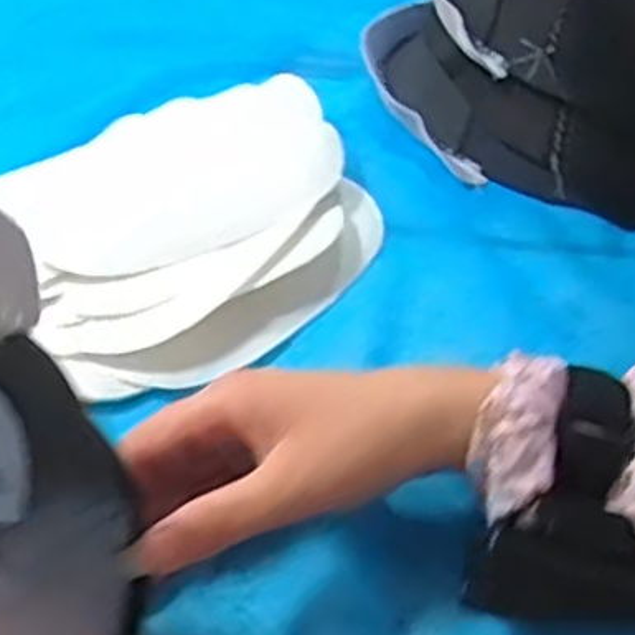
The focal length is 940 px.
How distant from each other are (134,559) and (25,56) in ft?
1.426

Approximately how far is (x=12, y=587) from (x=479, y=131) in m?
0.349

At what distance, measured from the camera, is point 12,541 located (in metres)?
0.331

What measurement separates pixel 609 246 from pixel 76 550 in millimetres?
305

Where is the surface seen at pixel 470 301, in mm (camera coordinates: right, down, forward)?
(77, -7, 467)

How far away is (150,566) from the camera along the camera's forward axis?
12.24 inches

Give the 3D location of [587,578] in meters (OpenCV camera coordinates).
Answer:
(0.094, 0.091, 0.315)

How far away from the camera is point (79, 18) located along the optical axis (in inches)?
26.53

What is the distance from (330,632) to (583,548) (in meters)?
0.099

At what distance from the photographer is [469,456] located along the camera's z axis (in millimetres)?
334

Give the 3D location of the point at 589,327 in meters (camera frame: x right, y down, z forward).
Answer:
(0.133, 0.006, 0.451)

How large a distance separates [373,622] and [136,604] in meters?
0.091

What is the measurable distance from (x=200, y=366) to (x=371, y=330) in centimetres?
8.4

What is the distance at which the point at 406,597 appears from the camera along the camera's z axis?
35.6 cm

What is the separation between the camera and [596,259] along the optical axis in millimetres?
478

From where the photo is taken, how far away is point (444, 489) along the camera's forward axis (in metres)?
0.386

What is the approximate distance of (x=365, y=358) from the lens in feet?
1.447

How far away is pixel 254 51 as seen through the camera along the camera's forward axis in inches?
24.63
